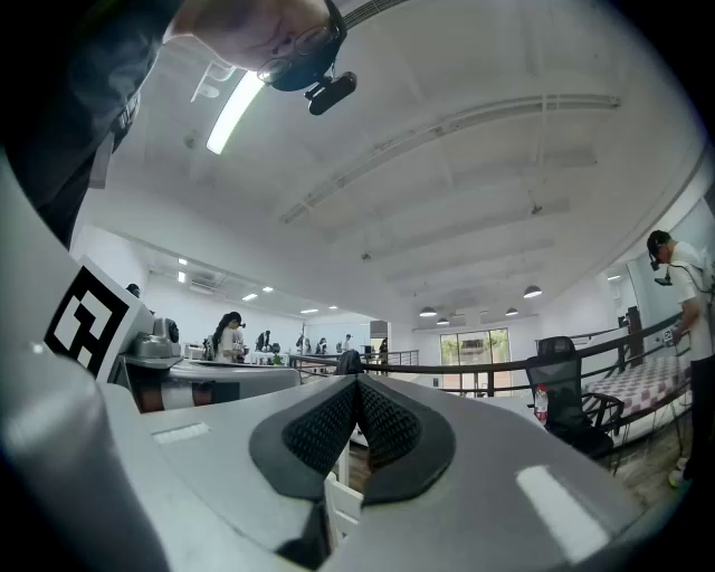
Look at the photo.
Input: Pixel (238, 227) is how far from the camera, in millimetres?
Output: 2238 mm
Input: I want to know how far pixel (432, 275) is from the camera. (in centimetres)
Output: 487.6 cm
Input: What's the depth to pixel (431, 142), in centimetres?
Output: 154.0 cm
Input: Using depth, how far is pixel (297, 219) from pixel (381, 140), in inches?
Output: 77.7 in
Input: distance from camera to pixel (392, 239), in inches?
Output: 147.1 in
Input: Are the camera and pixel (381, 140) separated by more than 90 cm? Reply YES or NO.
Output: YES
